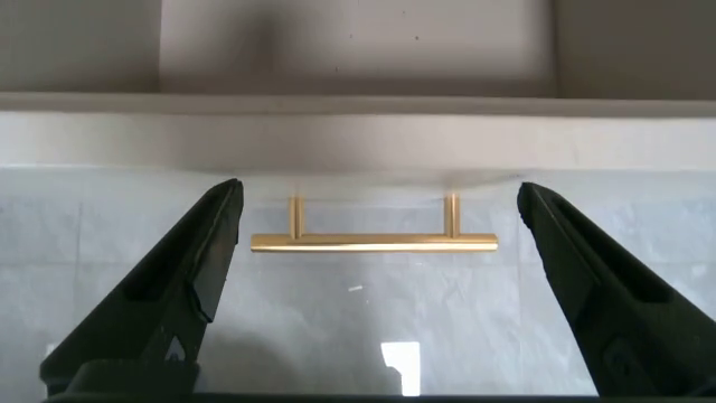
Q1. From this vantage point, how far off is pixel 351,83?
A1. roughly 27.6 cm

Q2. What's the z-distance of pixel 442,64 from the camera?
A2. roughly 27.7 cm

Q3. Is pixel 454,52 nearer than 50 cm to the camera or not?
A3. yep

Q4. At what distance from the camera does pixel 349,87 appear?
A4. roughly 27.7 cm

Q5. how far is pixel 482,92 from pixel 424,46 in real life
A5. roughly 5.7 cm

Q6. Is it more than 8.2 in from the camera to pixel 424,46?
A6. yep

